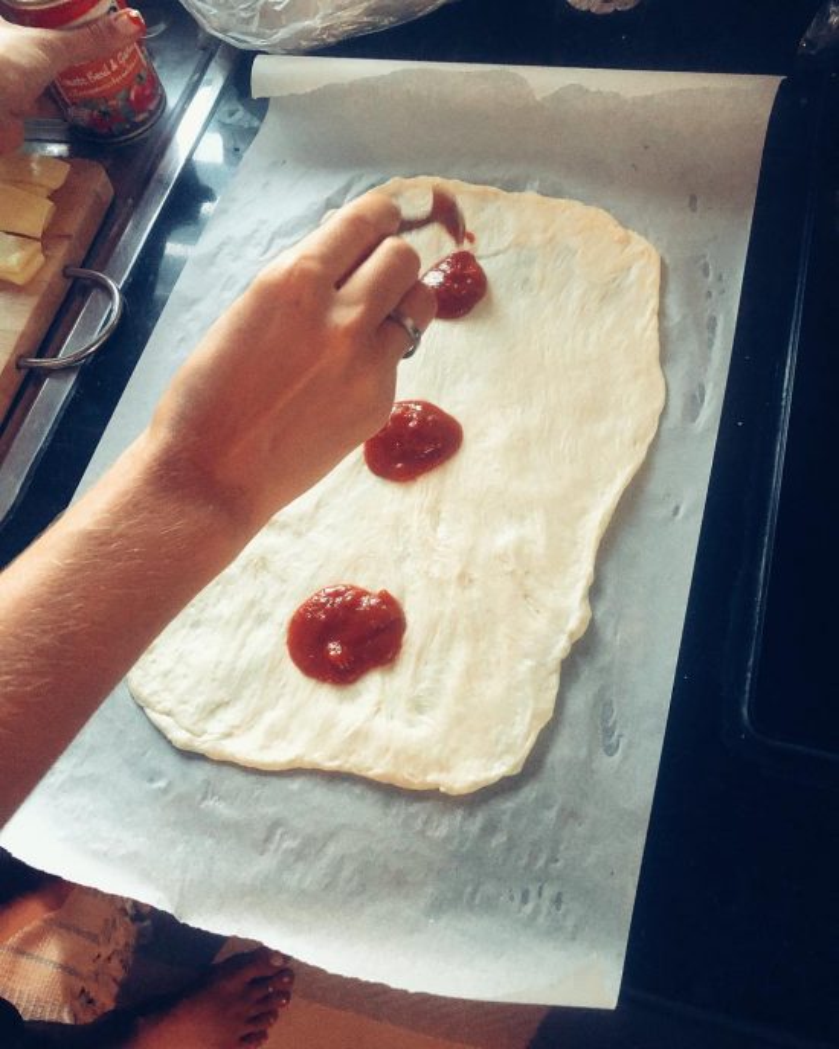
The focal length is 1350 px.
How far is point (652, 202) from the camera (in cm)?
85.1
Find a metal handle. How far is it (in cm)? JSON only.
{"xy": [96, 339], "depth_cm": 83.7}
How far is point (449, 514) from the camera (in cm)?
77.7
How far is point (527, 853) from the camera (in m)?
0.69
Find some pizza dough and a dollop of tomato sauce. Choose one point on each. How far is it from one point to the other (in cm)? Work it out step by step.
Pizza dough: pixel (449, 522), depth: about 77.5 cm
Dollop of tomato sauce: pixel (345, 633), depth: about 75.2 cm
Difference across the image: about 8.5 cm
Depth difference = 77.5 - 75.2 = 2.3 cm
Distance = sqrt(difference across the image^2 + depth difference^2) = sqrt(8.5^2 + 2.3^2) = 8.8 cm
